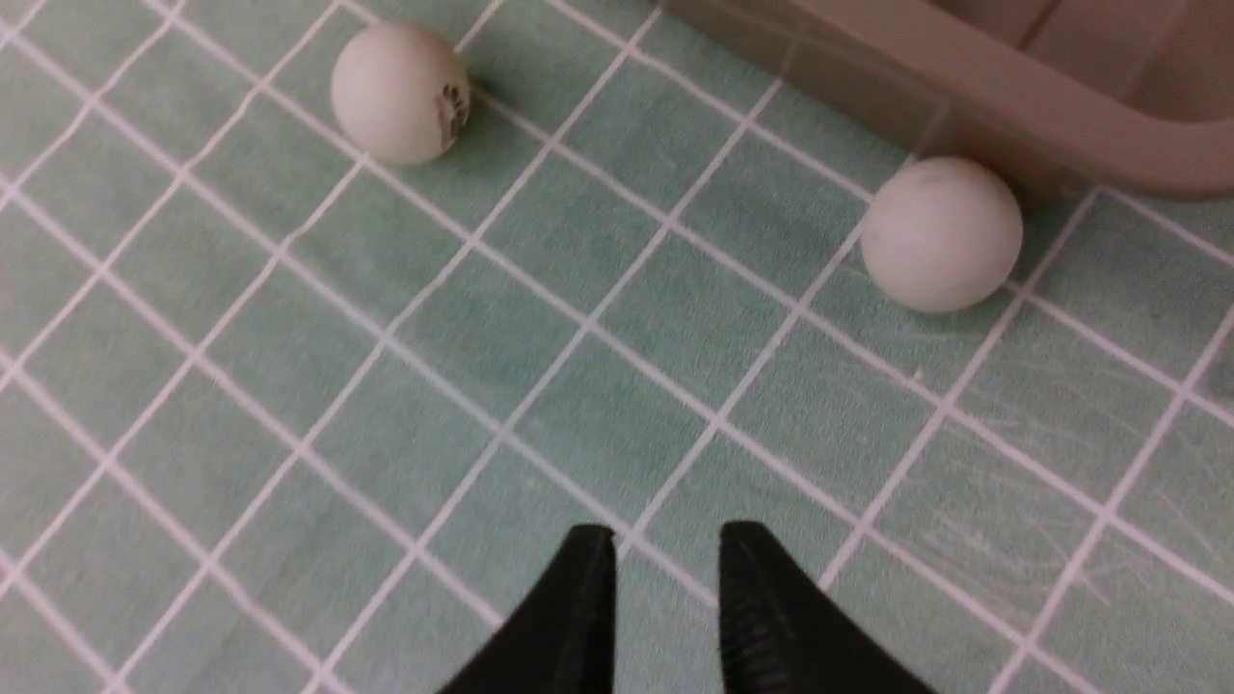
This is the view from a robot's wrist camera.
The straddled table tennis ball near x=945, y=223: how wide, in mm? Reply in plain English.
39 millimetres or so.

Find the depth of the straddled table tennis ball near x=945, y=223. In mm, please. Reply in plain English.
Depth: 219 millimetres.

